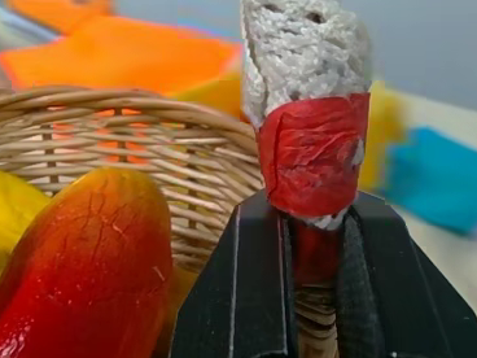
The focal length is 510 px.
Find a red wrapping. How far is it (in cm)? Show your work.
Pixel: (313, 153)
Opposite edges: (311, 98), (325, 216)
Size in pixels = √((325 − 311)² + (216 − 98)²) = 119 px
Physical size ≈ 1.7 cm
Depth = focal length × physical size ÷ size in pixels = 510 × 1.7 ÷ 119 = 7.3 cm
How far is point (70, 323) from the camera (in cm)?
11.8
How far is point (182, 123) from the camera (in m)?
0.212
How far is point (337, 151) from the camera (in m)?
0.072
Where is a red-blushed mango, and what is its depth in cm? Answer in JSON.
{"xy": [73, 302], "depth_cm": 12.0}
